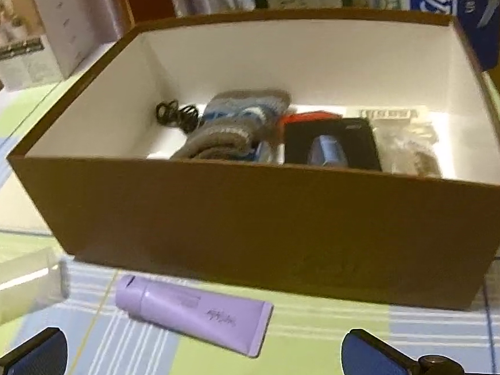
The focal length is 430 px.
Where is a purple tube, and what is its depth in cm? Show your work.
Position in the image: (235, 323)
Endpoints: (116, 285), (265, 331)
Apparent span = √((265 − 116)² + (331 − 285)²) = 156 px
Actual span ≈ 11.2 cm
Depth = focal length × actual span ÷ apparent span = 430 × 11.2 ÷ 156 = 30.9 cm
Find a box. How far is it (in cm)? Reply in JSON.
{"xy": [359, 235], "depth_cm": 23.9}
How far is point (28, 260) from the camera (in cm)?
35.9
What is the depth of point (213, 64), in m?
0.454
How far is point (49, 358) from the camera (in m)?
0.109
